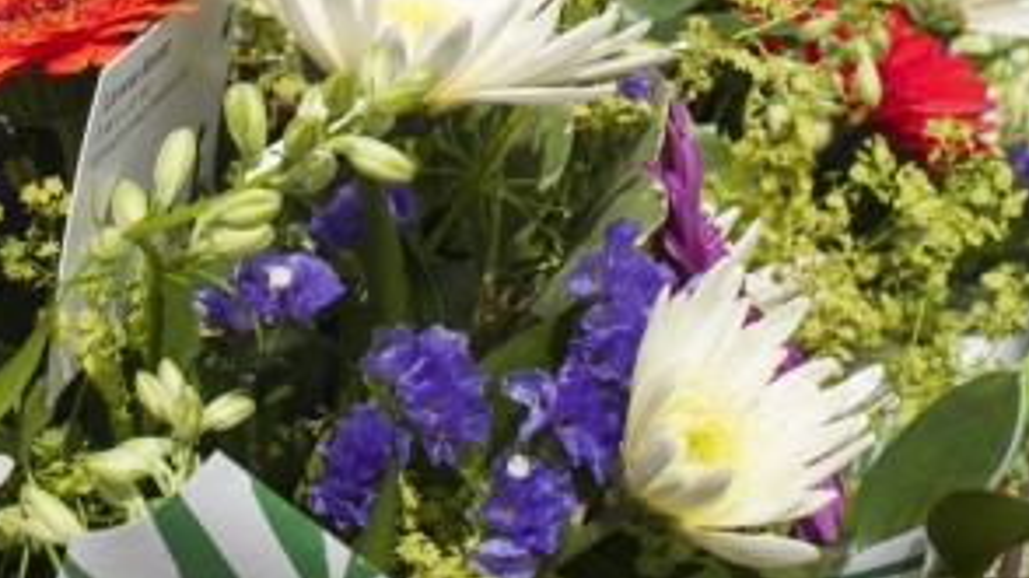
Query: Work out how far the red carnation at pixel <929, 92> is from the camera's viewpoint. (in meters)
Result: I'd say 0.926 m.
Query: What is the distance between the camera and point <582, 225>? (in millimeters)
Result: 764 mm, roughly.
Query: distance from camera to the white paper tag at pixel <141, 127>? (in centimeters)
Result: 72.7 cm from the camera.
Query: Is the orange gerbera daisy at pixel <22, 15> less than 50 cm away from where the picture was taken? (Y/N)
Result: N
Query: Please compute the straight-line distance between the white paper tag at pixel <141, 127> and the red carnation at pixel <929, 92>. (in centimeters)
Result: 29.5 cm or so.
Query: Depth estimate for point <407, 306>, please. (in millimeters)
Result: Depth: 739 mm.
